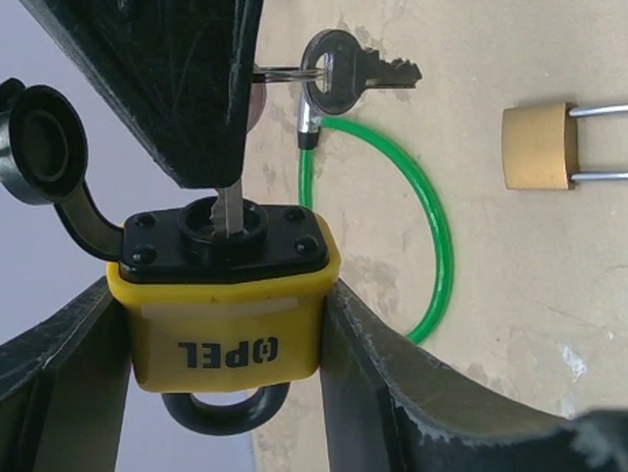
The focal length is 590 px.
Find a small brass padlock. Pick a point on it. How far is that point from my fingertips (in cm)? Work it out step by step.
Where the fingertips would meet: pixel (226, 285), depth ~ 14.8 cm
Small brass padlock: pixel (540, 128), depth ~ 38.3 cm
Ahead = object depth - fingertip depth = 38.3 - 14.8 = 23.5 cm
Right of the fingertips ~ 19.3 cm
Down from the fingertips ~ -6.4 cm
Total distance = sqrt(ahead**2 + right**2 + down**2) = sqrt(23.5**2 + 19.3**2 + (-6.4)**2) = 31.1 cm
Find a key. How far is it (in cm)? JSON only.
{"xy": [358, 71], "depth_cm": 13.6}
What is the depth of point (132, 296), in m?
0.117
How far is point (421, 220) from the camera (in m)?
0.494
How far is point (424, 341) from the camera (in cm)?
50.3
